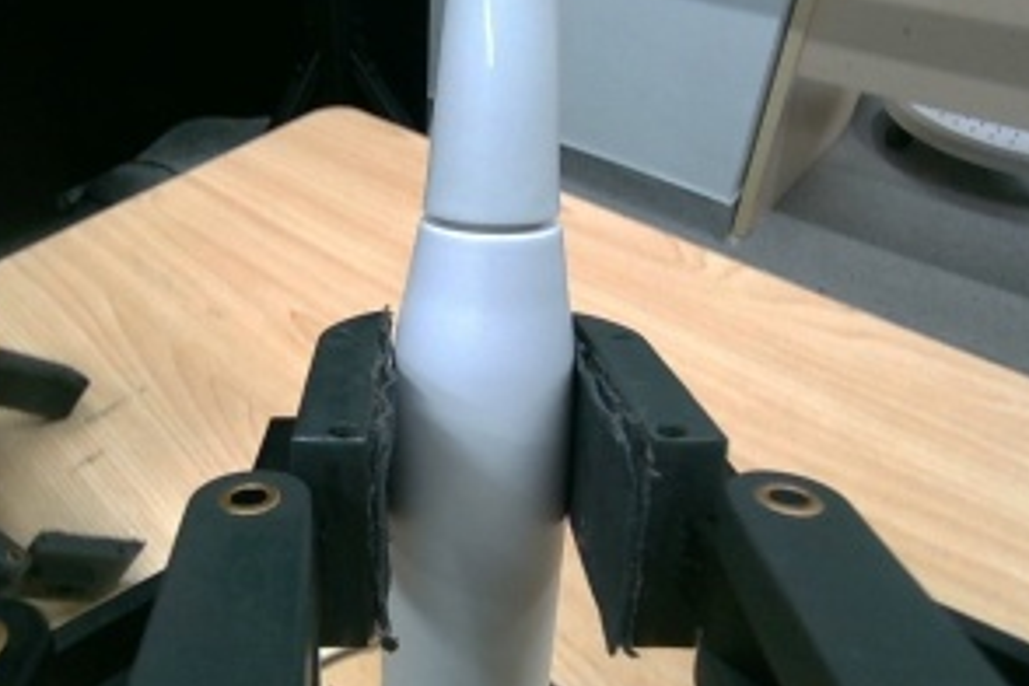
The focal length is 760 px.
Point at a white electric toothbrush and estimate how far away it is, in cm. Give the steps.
Pixel: (481, 383)
Opposite edges: (396, 326), (571, 333)
Span in pixels = sqrt((571 - 396)^2 + (333 - 326)^2) = 175 px
Physical span ≈ 2.1 cm
Distance from the camera = focal length * physical span / span in pixels = 760 * 2.1 / 175 = 9.1 cm
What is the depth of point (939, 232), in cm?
142.6
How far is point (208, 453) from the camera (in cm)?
31.5
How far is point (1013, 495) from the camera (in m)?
0.289
